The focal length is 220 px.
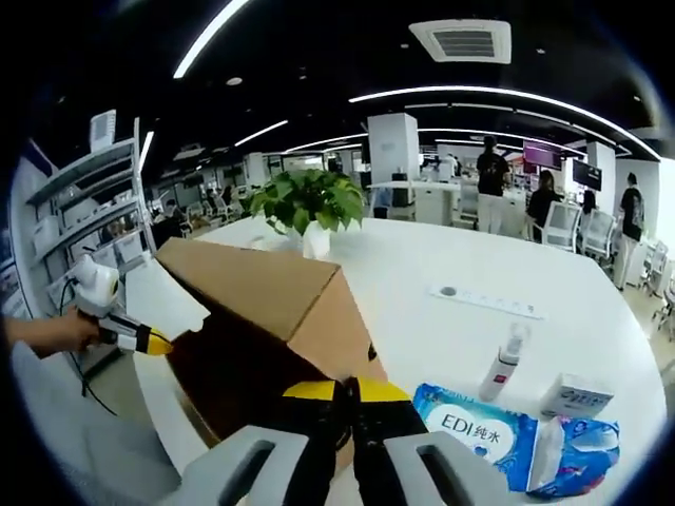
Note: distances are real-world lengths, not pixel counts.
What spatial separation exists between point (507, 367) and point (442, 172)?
5437 millimetres

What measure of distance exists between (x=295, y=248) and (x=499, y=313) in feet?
2.081

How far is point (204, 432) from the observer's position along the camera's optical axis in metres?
0.204

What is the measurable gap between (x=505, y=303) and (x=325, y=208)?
0.546 metres

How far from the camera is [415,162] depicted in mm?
4841

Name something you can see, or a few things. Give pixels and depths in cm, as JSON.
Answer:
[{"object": "power strip", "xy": [489, 302], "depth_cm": 42.4}, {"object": "wipes pack", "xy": [475, 422], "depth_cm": 17.5}, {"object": "spray bottle", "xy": [504, 364], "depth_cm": 19.3}]

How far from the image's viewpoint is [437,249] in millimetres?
720

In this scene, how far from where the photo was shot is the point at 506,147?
4011 millimetres

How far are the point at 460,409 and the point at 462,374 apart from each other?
0.090 metres

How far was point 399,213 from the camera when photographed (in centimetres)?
417.0

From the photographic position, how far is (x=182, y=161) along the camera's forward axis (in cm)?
438.7

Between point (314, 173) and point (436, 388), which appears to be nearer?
point (436, 388)

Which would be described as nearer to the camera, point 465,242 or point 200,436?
point 200,436

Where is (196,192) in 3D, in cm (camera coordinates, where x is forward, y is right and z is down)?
(494.9, -419.6, -222.4)

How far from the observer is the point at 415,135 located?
15.370ft

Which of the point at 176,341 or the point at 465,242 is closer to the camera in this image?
the point at 176,341

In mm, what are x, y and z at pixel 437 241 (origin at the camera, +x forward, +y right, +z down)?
(792, 344, -112)

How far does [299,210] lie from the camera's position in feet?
1.892
